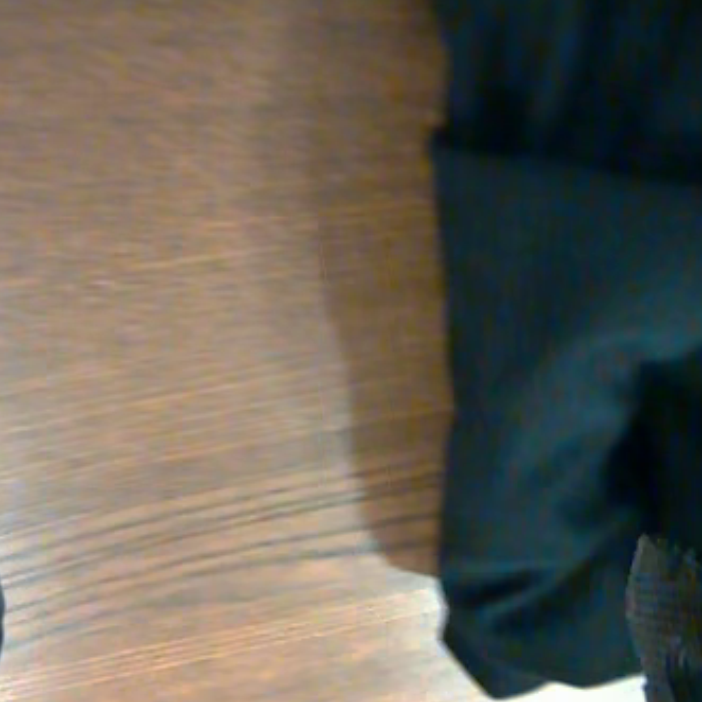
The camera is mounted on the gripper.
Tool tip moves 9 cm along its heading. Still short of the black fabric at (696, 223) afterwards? Nope.
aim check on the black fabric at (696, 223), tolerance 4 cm Nope.
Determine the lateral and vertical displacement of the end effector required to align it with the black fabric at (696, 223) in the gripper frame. 7.1 cm to the right; 3.4 cm up.
